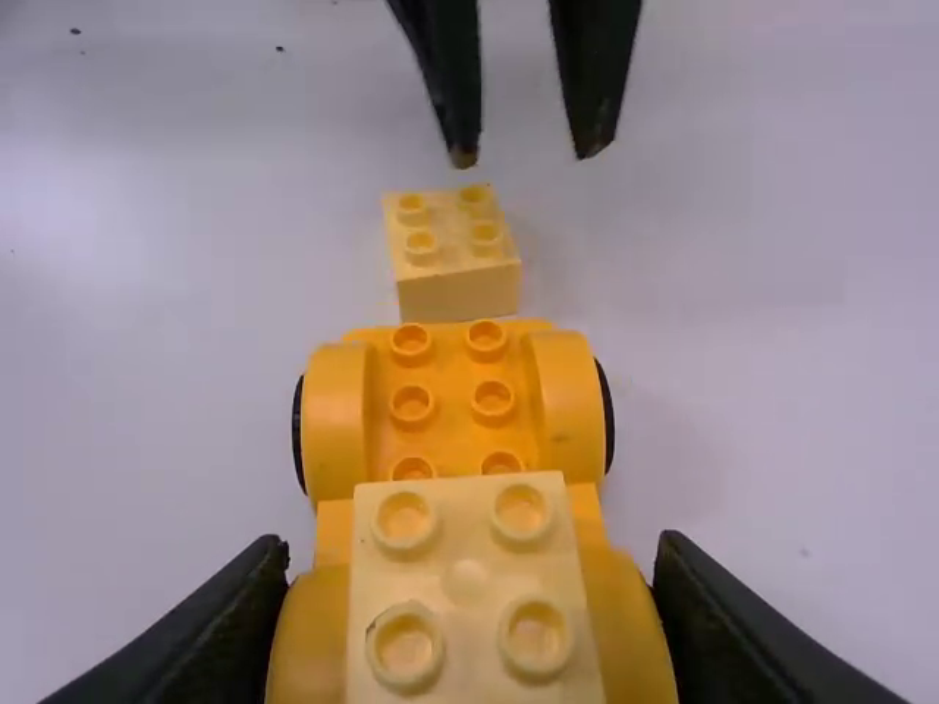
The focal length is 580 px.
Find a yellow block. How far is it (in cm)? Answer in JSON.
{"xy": [484, 396], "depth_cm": 11.8}
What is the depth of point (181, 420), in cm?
14.1
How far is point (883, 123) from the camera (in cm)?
21.7
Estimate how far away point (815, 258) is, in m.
0.172
